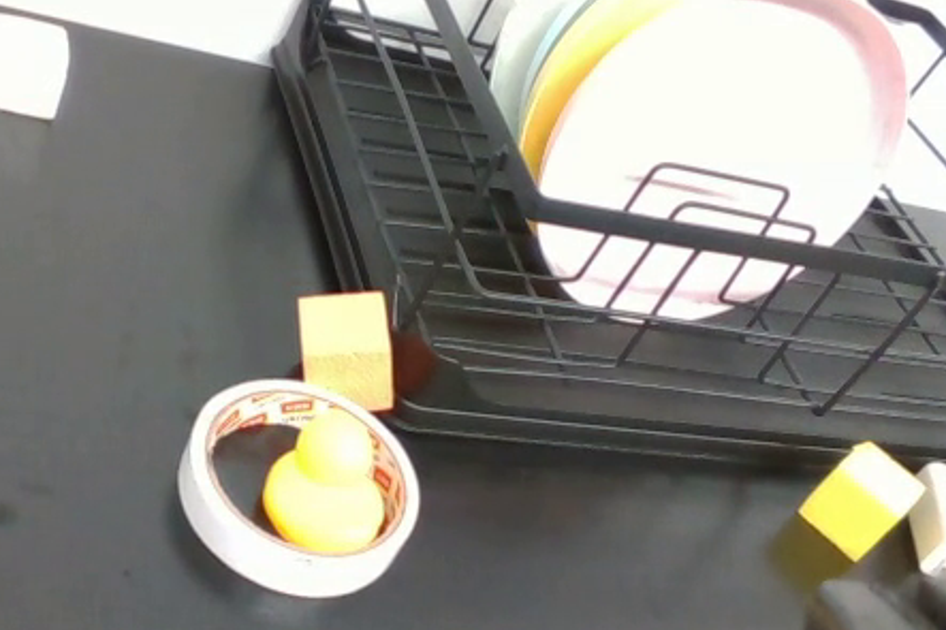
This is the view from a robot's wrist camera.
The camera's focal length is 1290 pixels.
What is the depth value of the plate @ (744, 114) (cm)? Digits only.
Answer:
67.0
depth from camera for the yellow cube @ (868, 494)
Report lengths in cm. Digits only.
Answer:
61.7
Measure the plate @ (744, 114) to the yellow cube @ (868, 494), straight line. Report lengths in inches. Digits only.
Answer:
8.0
